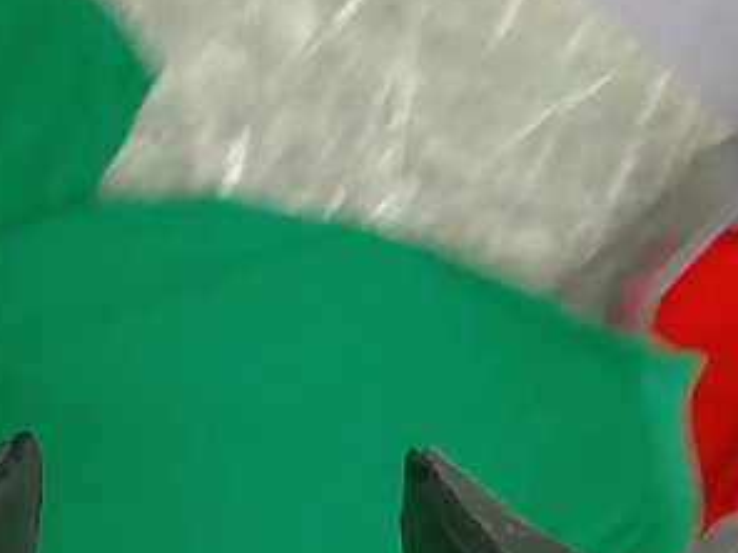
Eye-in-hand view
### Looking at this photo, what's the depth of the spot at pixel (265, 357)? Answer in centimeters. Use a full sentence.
In camera coordinates, the spot at pixel (265, 357) has a depth of 43.5 cm.

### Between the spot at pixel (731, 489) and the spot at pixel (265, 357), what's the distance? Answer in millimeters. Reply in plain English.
Straight-line distance, the spot at pixel (731, 489) to the spot at pixel (265, 357): 464 mm.

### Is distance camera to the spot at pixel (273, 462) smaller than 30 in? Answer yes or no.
yes

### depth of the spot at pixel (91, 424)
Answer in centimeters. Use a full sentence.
From where the picture was taken, the spot at pixel (91, 424) is about 37.1 cm away.

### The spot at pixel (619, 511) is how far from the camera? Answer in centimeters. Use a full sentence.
The distance from the camera to the spot at pixel (619, 511) is 53.9 cm.

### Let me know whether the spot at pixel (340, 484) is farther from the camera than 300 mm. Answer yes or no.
yes

